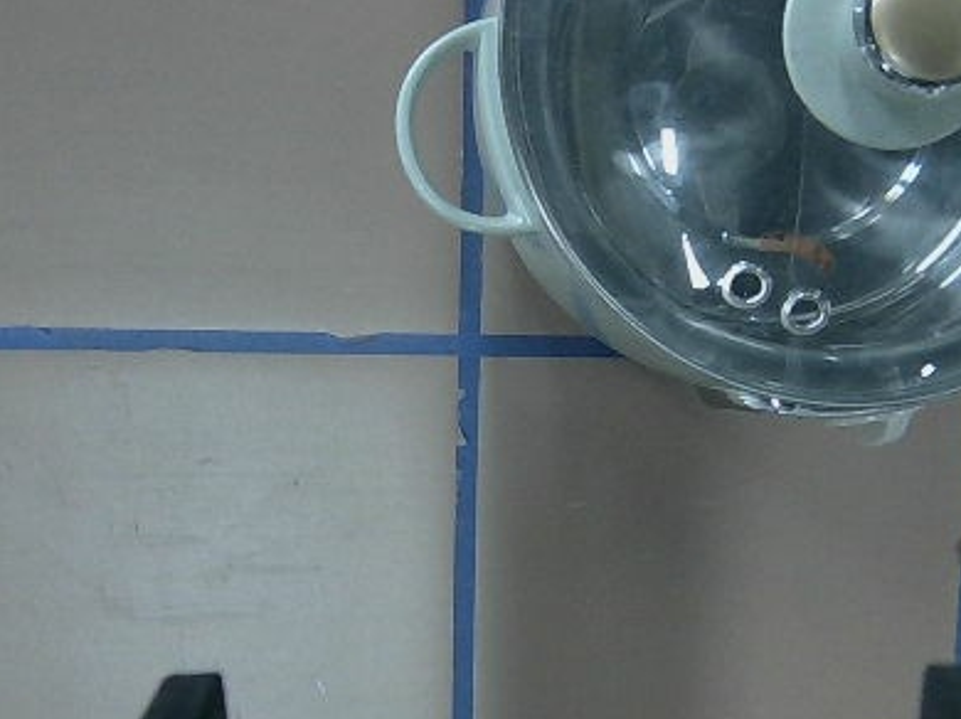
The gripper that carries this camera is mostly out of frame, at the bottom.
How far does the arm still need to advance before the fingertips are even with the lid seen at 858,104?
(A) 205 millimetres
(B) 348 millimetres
A
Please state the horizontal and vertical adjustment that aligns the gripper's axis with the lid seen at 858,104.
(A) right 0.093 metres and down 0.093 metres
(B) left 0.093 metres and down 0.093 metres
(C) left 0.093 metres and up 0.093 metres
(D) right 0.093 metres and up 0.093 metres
D
